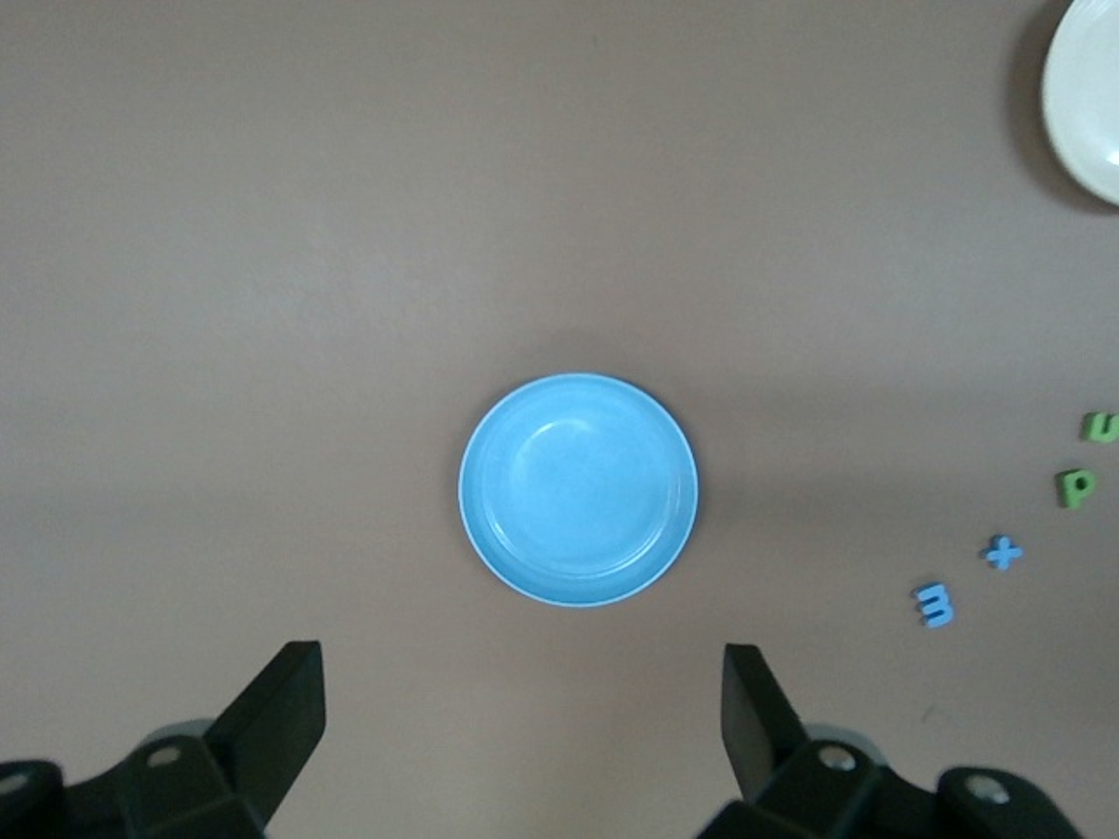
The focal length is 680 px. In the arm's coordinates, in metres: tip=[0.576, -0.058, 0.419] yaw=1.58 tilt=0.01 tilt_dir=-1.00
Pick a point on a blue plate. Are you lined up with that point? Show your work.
Blue plate: at (577, 481)
Going straight down, the gripper lands at: (560, 452)
Offset right in the picture ≈ 0.015 m
Offset up in the picture ≈ -0.025 m
Picture right, in the arm's axes = (cos(yaw), sin(yaw)) = (cos(1.58), sin(1.58)) = (-0.009, 1.000)
Picture up, in the arm's axes = (-sin(yaw), cos(yaw)) = (-1.000, -0.009)
Move = offset right · picture right + offset up · picture up = 0.015 · (-0.009, 1.000) + (-0.025) · (-1.000, -0.009) = (0.025, 0.015) m
New position = tip + move = (0.576, -0.058) + (0.025, 0.015) = (0.601, -0.043) m
Distance to move = √(0.025² + 0.015²) = 0.029 m
Lined up (within 0.02 m)? 0.029 ≥ 0.02, so no
